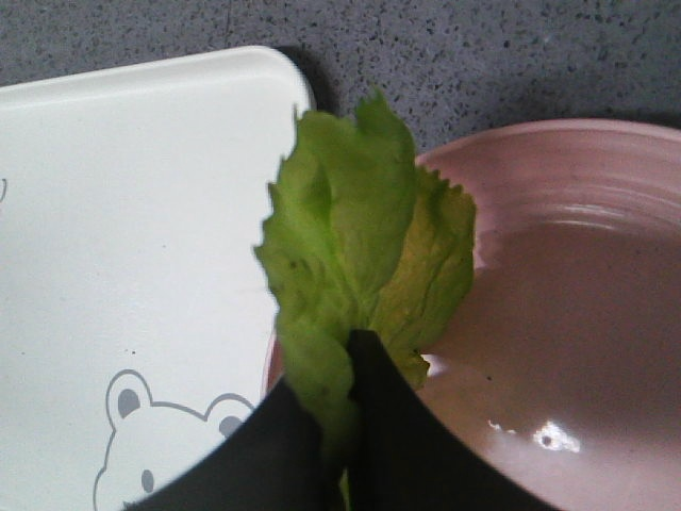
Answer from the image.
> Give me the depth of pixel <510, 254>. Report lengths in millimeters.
approximately 177mm
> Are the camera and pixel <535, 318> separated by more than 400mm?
no
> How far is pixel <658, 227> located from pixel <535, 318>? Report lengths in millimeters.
approximately 45mm
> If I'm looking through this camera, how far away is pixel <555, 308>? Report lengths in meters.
approximately 0.171m
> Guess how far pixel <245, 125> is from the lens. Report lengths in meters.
approximately 0.239m
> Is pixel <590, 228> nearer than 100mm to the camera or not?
no
